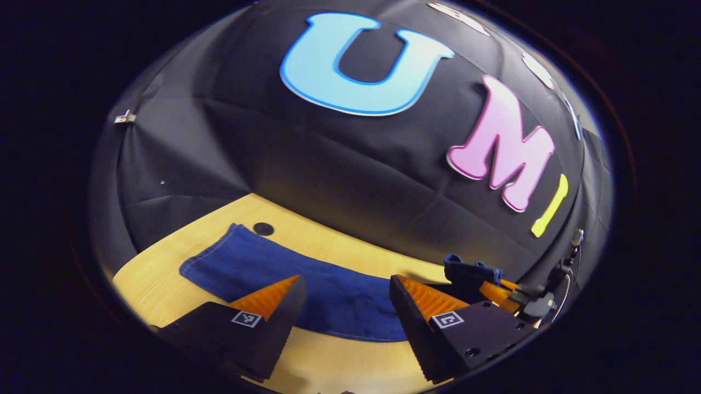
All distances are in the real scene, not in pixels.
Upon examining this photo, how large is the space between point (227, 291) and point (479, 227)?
59.0cm

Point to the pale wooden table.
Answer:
(328, 361)

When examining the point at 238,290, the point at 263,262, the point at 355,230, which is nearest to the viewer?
the point at 238,290

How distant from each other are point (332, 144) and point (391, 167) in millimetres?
133

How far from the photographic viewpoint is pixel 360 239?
0.494 meters

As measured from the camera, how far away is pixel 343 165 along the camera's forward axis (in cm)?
36.6

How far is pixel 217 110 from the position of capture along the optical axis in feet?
0.992

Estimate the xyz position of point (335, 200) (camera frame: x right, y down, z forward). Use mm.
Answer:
(-36, 0, 424)

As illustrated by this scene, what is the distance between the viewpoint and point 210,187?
406 millimetres

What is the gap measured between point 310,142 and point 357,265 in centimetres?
33.7

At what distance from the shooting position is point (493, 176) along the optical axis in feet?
1.014

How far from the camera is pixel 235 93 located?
27.9 centimetres

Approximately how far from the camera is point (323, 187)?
409 millimetres

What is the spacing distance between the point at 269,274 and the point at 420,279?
1.246 ft

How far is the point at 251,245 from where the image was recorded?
316mm

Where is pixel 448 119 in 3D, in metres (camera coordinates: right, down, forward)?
(0.194, -0.181, 0.275)

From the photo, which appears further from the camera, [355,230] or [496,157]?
[355,230]

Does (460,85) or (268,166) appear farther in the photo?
(268,166)
